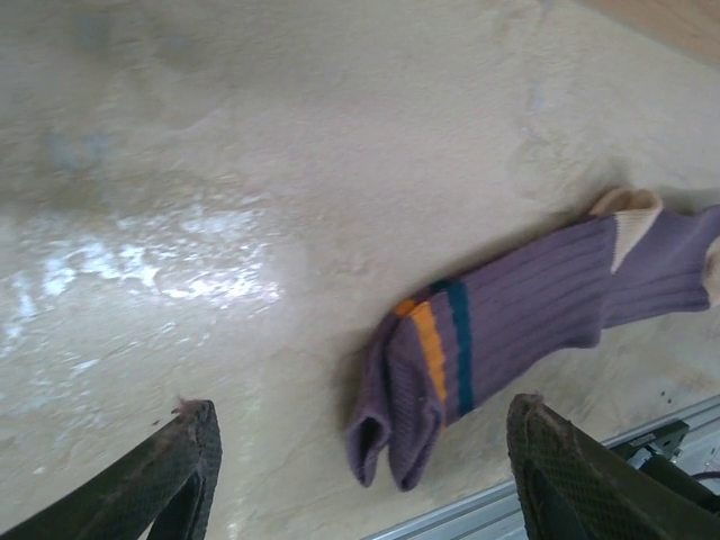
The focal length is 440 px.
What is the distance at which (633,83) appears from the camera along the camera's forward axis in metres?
0.215

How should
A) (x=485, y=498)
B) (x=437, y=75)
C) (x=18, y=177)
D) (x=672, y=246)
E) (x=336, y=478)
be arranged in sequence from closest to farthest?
(x=18, y=177), (x=437, y=75), (x=336, y=478), (x=672, y=246), (x=485, y=498)

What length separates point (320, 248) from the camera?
0.167m

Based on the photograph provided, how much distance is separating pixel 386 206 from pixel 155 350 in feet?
0.326

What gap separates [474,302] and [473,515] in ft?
0.698

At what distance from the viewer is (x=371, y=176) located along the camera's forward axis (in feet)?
0.539

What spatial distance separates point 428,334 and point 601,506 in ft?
0.460

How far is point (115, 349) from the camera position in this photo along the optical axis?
0.144 m

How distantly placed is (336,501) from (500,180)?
0.188 metres

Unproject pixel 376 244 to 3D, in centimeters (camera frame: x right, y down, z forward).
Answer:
(0.8, -0.9, 17.9)

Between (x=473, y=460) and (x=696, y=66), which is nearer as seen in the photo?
(x=696, y=66)

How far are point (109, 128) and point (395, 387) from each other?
0.144m

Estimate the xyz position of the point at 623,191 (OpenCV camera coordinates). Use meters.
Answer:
(0.145, -0.041, 0.235)

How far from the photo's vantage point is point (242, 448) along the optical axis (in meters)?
0.189

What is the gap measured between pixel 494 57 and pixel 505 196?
0.202ft

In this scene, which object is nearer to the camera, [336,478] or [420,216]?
[420,216]

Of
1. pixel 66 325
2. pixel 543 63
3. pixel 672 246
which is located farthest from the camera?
pixel 672 246

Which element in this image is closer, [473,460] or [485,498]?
[473,460]

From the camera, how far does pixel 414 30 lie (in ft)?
0.488

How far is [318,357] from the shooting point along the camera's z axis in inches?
7.44

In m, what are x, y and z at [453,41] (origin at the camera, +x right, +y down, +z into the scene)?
(0.036, -0.082, 0.157)

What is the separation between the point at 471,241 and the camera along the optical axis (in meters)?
0.205

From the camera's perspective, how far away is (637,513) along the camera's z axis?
0.055 metres
